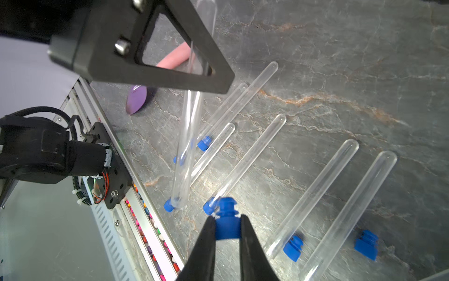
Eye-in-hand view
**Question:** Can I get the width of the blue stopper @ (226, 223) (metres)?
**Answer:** Probably around 0.013 metres.

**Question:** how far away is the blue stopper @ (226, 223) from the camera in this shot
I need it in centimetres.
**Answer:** Somewhere near 8.4 centimetres.

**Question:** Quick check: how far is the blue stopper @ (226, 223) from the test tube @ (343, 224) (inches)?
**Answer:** The distance is about 6.0 inches.

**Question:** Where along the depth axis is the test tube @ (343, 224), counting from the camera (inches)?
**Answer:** The test tube @ (343, 224) sits about 6.4 inches away.

